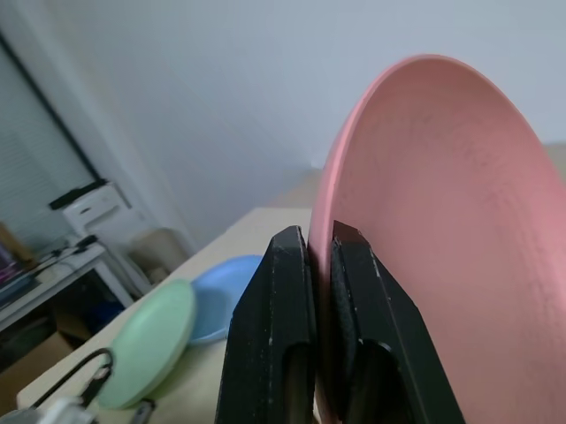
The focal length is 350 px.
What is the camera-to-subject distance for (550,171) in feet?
0.596

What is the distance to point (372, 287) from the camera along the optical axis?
0.219ft

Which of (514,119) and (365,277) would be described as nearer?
(365,277)

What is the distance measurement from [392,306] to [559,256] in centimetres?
16.6

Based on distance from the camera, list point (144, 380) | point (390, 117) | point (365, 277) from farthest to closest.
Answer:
point (144, 380)
point (390, 117)
point (365, 277)

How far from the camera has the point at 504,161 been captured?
177mm

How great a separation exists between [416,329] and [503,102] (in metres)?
0.154

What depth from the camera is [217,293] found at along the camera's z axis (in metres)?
0.582

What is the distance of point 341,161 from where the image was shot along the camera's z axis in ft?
0.278

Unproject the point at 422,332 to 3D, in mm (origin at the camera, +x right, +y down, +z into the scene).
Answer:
(26, 22, 62)

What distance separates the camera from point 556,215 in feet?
0.590

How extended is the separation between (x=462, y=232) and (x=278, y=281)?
127mm

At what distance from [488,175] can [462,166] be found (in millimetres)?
20

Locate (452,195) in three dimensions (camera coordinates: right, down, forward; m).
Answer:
(0.081, -0.007, 0.162)

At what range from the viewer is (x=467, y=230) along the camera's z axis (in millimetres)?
164

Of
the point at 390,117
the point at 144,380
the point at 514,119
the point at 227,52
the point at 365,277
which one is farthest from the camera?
the point at 227,52

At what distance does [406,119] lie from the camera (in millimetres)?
136

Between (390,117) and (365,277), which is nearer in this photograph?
(365,277)

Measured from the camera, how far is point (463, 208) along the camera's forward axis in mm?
165

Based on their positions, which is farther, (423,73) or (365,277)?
(423,73)

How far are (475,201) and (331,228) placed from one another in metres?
0.125

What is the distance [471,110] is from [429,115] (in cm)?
3.1

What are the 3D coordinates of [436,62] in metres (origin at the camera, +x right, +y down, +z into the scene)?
(0.061, -0.058, 0.134)
